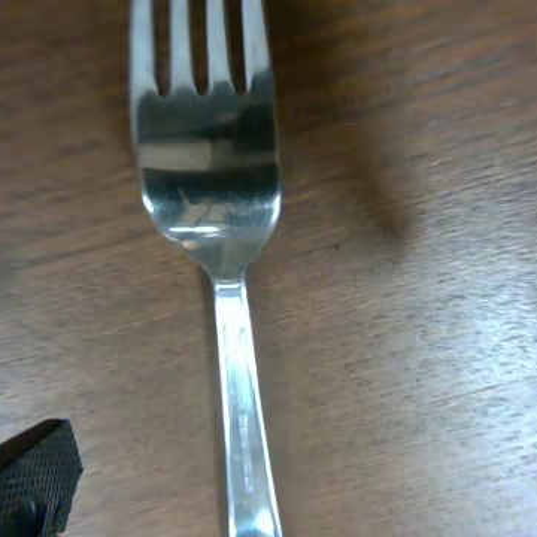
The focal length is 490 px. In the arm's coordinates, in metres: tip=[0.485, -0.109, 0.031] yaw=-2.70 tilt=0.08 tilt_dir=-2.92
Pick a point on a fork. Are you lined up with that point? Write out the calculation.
Fork: pixel (205, 134)
Spot straight below the gripper: (293, 340)
Gap right in the picture ≈ -0.017 m
Gap up in the picture ≈ 0.056 m
Picture right, in the arm's axes = (cos(yaw), sin(yaw)) = (cos(-2.70), sin(-2.70)) = (-0.904, -0.427)
Picture up, in the arm's axes = (-sin(yaw), cos(yaw)) = (0.427, -0.904)
Move = gap right * picture right + gap up * picture up = -0.017 * (-0.904, -0.427) + 0.056 * (0.427, -0.904) = (0.039, -0.043) m
New position = tip + move = (0.485, -0.109) + (0.039, -0.043) = (0.524, -0.152) m
Length of the move = sqrt(0.039^2 + (-0.043)^2) = 0.058 m
Lined up (within 0.02 m)? 0.058 >= 0.02, so no
